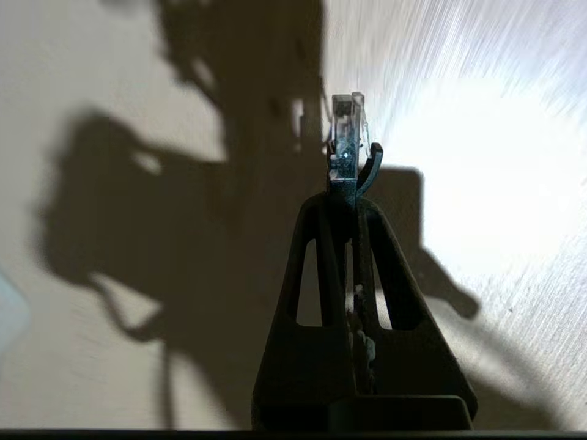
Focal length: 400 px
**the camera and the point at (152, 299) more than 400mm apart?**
No

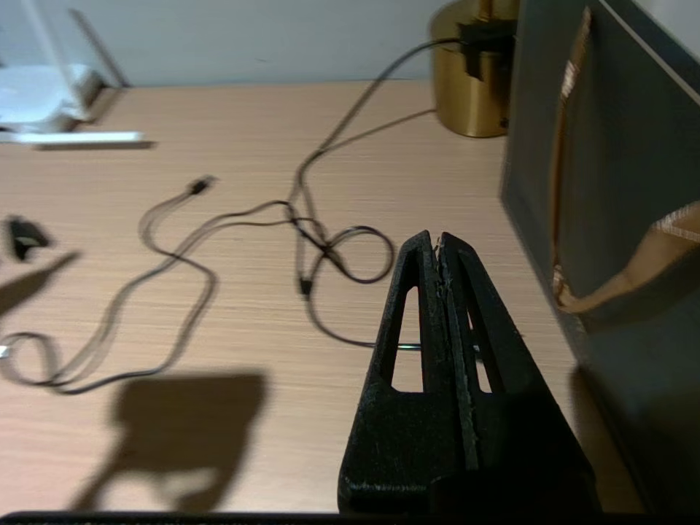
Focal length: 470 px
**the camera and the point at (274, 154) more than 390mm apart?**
Yes

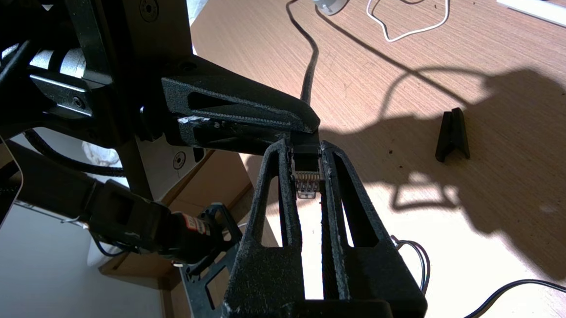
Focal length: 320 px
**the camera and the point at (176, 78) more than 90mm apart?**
Yes

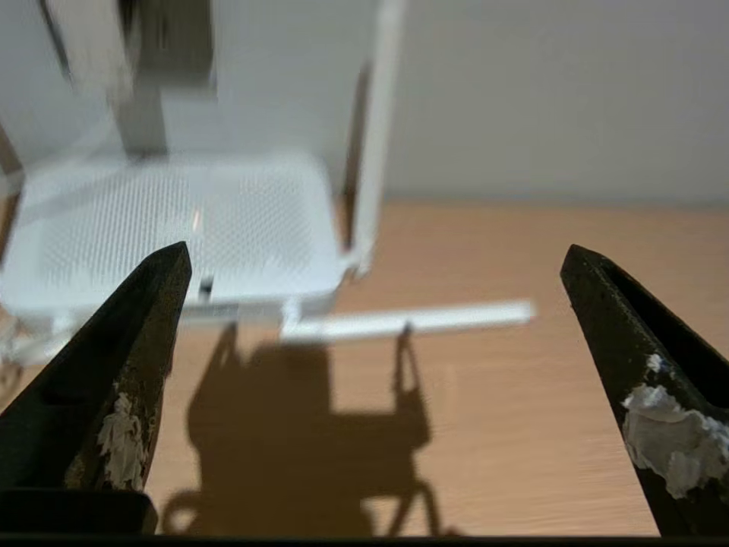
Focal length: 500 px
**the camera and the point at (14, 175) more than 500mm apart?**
No

